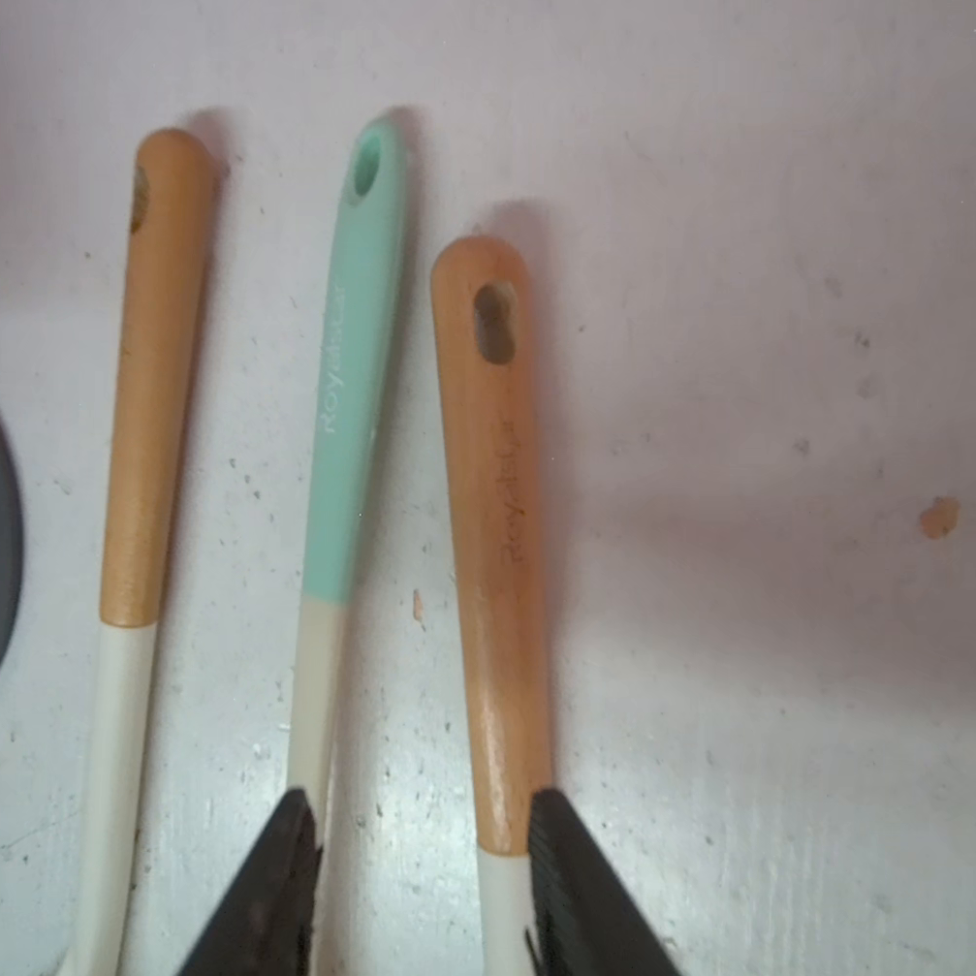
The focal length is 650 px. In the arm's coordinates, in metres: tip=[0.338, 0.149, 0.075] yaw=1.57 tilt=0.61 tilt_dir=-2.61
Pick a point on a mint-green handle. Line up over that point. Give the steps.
Mint-green handle: at (369, 224)
Spot straight below the gripper: (501, 713)
Offset right in the picture ≈ -0.031 m
Offset up in the picture ≈ 0.105 m
Picture right, in the arm's axes = (cos(yaw), sin(yaw)) = (cos(1.57), sin(1.57)) = (0.001, 1.000)
Picture up, in the arm's axes = (-sin(yaw), cos(yaw)) = (-1.000, 0.001)
Move = offset right × picture right + offset up × picture up = -0.031 × (0.001, 1.000) + 0.105 × (-1.000, 0.001) = (-0.105, -0.031) m
Goal = tip + move = (0.338, 0.149) + (-0.105, -0.031) = (0.233, 0.118) m
Length of the move = √((-0.105)² + (-0.031)²) = 0.109 m
Lined up to begin with (within 0.02 m)? 0.109 ≥ 0.02, so no
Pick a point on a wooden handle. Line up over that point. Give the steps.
Wooden handle: at (480, 276)
Spot straight below the gripper: (501, 713)
Offset right in the picture ≈ -0.003 m
Offset up in the picture ≈ 0.090 m
Picture right, in the arm's axes = (cos(yaw), sin(yaw)) = (cos(1.57), sin(1.57)) = (0.001, 1.000)
Picture up, in the arm's axes = (-sin(yaw), cos(yaw)) = (-1.000, 0.001)
Move = offset right × picture right + offset up × picture up = -0.003 × (0.001, 1.000) + 0.090 × (-1.000, 0.001) = (-0.090, -0.003) m
Goal = tip + move = (0.338, 0.149) + (-0.090, -0.003) = (0.248, 0.146) m
Length of the move = √((-0.090)² + (-0.003)²) = 0.090 m
Lined up to begin with (within 0.02 m)? 0.090 ≥ 0.02, so no
